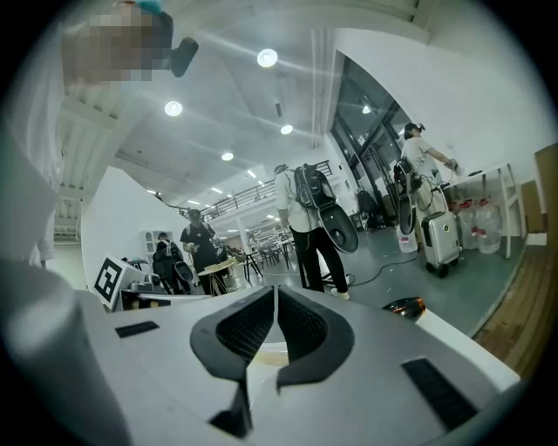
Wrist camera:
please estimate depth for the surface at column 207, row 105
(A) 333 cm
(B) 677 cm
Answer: A
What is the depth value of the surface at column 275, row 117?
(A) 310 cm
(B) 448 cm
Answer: B
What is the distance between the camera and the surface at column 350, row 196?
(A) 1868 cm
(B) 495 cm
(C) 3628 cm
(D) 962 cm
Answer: B
